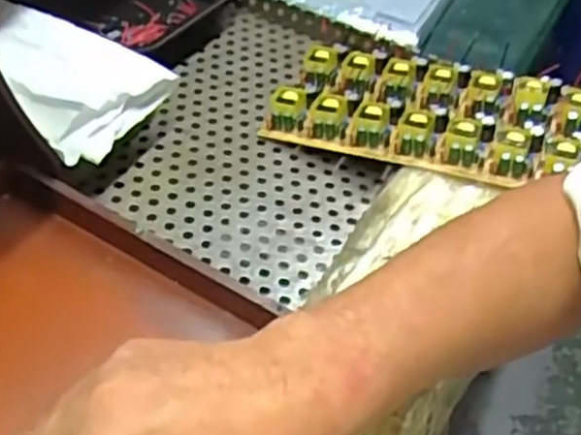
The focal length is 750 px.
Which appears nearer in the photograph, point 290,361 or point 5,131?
point 290,361

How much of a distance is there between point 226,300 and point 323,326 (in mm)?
181

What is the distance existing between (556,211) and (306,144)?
283 millimetres

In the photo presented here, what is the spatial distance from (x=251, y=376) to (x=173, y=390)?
3.4cm

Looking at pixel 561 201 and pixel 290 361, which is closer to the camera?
pixel 290 361

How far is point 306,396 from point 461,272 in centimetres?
11.1

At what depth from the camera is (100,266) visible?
0.51 meters

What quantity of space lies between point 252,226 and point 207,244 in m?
0.04

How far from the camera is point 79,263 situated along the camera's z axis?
20.38 inches

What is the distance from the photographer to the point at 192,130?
0.66 metres

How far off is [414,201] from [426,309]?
0.714 ft

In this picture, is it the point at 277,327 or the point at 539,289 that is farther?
the point at 539,289

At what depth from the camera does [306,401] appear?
1.021ft

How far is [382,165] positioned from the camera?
0.64 metres

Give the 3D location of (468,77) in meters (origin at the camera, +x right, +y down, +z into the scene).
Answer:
(0.171, -0.134, 0.710)

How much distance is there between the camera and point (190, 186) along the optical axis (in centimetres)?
60.1

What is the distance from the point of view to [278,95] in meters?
0.67

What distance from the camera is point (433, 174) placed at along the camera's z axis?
0.60 m

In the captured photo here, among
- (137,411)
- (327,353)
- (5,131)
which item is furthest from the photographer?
(5,131)

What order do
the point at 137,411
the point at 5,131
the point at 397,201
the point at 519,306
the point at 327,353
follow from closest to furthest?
the point at 137,411 → the point at 327,353 → the point at 519,306 → the point at 5,131 → the point at 397,201

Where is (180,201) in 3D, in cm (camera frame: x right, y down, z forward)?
(-8.6, -1.3, 58.9)

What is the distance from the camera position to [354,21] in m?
0.83

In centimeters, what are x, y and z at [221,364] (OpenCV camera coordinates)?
(-2.9, 6.2, 31.8)
